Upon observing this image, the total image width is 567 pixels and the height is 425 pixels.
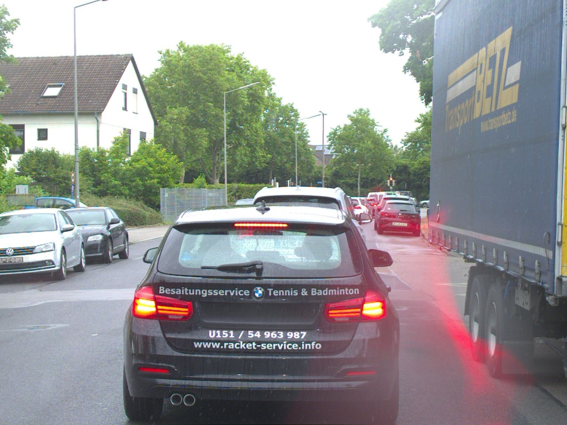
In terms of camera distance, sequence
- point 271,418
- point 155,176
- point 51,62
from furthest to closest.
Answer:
point 51,62
point 155,176
point 271,418

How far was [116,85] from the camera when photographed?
71.4 meters

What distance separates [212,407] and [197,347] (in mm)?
351

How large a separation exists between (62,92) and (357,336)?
2575 inches

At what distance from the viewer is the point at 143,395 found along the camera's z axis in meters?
7.03

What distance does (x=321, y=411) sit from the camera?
7.02m

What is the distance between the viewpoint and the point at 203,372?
702 cm

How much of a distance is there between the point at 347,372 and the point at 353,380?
0.33 ft

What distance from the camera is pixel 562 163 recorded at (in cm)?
731

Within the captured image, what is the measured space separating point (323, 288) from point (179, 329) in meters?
0.87

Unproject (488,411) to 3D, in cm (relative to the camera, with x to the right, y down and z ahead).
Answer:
(146, 141, 869)

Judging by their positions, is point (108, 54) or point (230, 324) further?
point (108, 54)

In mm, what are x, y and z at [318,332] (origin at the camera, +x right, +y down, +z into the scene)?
(200, 693, 7051)

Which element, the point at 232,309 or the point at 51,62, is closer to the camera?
the point at 232,309

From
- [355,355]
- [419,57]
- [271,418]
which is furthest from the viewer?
[419,57]

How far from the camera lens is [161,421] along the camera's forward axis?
22.8ft

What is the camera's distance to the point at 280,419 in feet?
24.7

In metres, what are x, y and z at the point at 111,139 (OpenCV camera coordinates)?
(-9.83, -4.14, 69.34)

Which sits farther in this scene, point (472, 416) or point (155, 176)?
point (155, 176)

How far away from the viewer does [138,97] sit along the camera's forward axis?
2945 inches

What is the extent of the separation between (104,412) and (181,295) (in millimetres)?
1794

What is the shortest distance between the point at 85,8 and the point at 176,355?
38.6 m

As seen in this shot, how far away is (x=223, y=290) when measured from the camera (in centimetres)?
704
